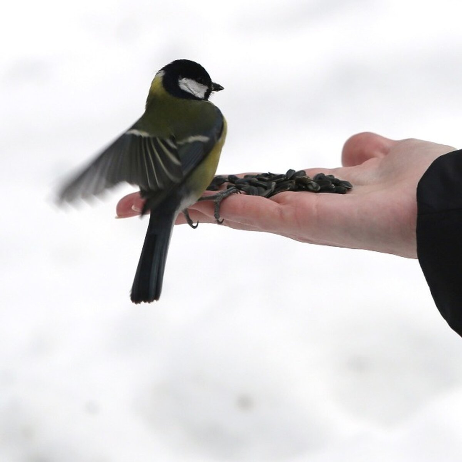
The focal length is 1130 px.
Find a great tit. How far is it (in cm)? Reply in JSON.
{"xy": [162, 161], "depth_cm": 58.5}
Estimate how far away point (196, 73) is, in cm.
64.0
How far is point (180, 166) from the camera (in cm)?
58.5
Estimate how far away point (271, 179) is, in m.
0.656
